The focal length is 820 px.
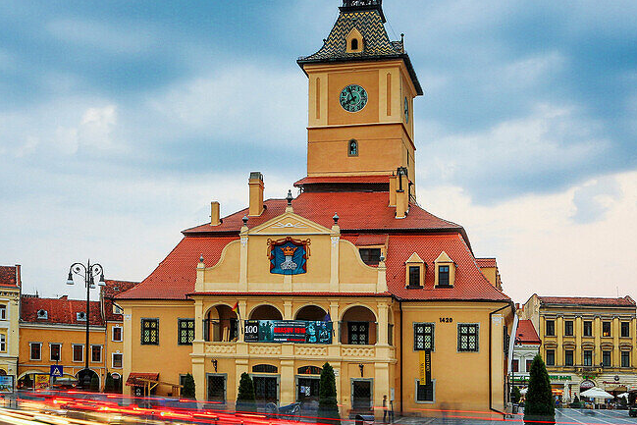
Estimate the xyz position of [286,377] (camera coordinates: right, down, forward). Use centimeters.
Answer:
(-179, 916, 4548)

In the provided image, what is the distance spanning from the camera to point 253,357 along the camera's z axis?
46.2m

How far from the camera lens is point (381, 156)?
59.0 meters

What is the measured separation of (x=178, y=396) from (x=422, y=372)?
14934 mm

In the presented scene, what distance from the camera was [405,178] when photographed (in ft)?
173

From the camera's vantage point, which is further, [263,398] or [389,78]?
[389,78]

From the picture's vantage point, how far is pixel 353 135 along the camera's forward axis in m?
59.9

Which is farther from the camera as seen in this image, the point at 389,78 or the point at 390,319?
the point at 389,78

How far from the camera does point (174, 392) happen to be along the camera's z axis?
50.7 metres

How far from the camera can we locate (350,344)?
153 ft

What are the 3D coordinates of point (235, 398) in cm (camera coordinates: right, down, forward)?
(-465, 1038, 4588)

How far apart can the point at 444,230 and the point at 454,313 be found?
522cm

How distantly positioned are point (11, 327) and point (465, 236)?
48280 millimetres

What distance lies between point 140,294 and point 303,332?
12282 mm

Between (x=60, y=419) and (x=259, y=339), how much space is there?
11.1 meters

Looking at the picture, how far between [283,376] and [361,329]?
5453 millimetres

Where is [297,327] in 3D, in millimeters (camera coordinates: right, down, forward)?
(-1129, 6366, 45401)

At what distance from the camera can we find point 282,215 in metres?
47.4

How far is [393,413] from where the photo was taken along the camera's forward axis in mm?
44269

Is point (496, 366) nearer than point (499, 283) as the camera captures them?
Yes

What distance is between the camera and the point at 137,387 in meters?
50.4
